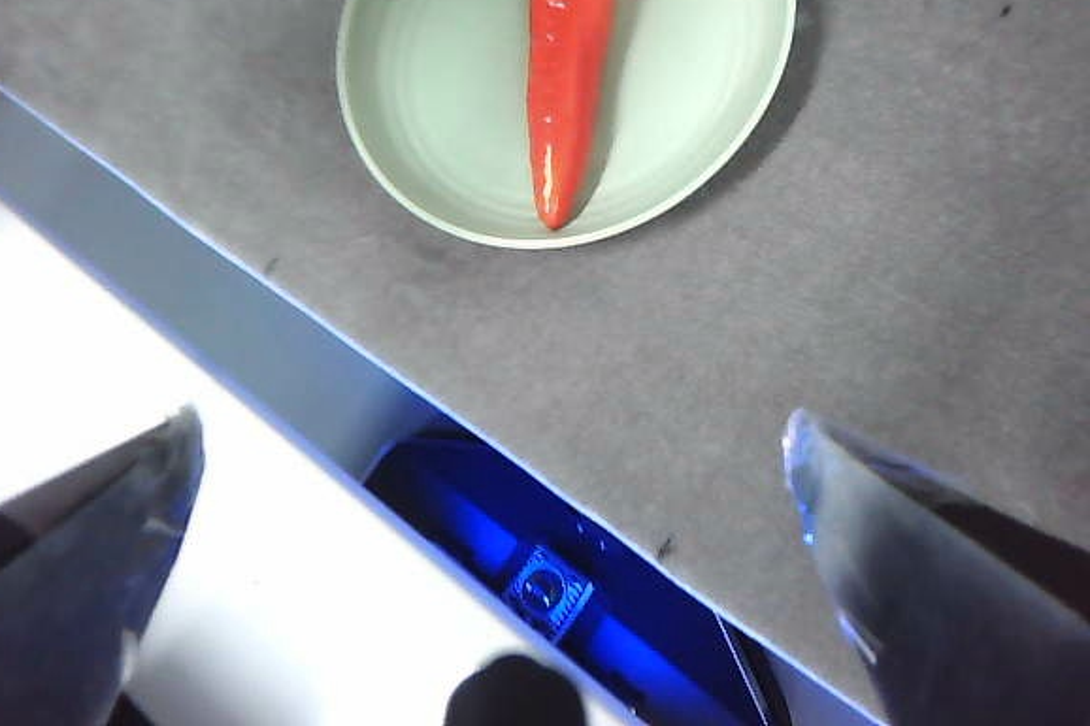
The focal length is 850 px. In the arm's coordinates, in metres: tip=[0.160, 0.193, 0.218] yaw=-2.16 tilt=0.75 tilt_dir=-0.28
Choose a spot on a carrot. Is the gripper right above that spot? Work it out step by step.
Carrot: at (564, 27)
Where the gripper would land: (643, 513)
Error right in the image ~ -0.018 m
Error up in the image ~ 0.187 m
Image right, in the arm's axes = (cos(yaw), sin(yaw)) = (cos(-2.16), sin(-2.16)) = (-0.556, -0.831)
Image up, in the arm's axes = (-sin(yaw), cos(yaw)) = (0.831, -0.556)
Move = error right * image right + error up * image up = -0.018 * (-0.556, -0.831) + 0.187 * (0.831, -0.556) = (0.165, -0.089) m
Goal = tip + move = (0.160, 0.193) + (0.165, -0.089) = (0.325, 0.104) m
Length of the move = sqrt(0.165**2 + (-0.089)**2) = 0.187 m
Lined up (within 0.02 m)? 0.187 >= 0.02, so no
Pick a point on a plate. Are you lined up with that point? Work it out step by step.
Plate: at (713, 68)
Where the gripper would land: (643, 513)
Error right in the image ~ 0.039 m
Error up in the image ~ 0.180 m
Image right, in the arm's axes = (cos(yaw), sin(yaw)) = (cos(-2.16), sin(-2.16)) = (-0.556, -0.831)
Image up, in the arm's axes = (-sin(yaw), cos(yaw)) = (0.831, -0.556)
Move = error right * image right + error up * image up = 0.039 * (-0.556, -0.831) + 0.180 * (0.831, -0.556) = (0.128, -0.132) m
Goal = tip + move = (0.160, 0.193) + (0.128, -0.132) = (0.288, 0.061) m
Length of the move = sqrt(0.128**2 + (-0.132)**2) = 0.184 m
Lined up (within 0.02 m)? 0.184 >= 0.02, so no
